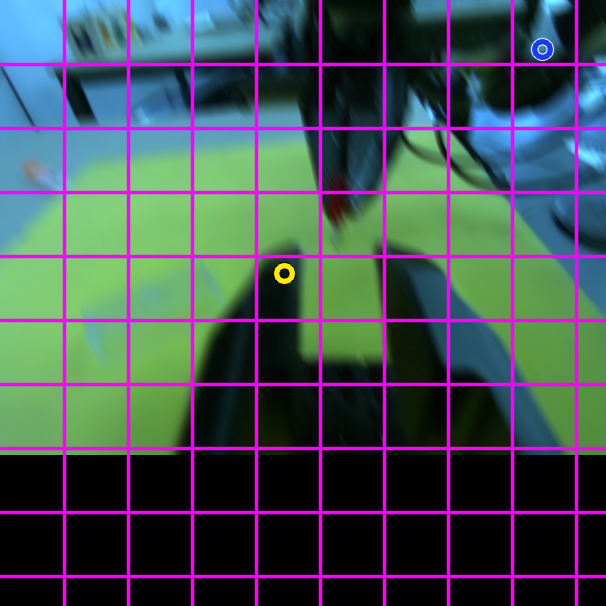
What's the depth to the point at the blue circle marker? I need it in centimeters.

~29.9 cm

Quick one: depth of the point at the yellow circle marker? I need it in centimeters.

~7.8 cm

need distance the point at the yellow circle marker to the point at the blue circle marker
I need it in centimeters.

~33.4 cm

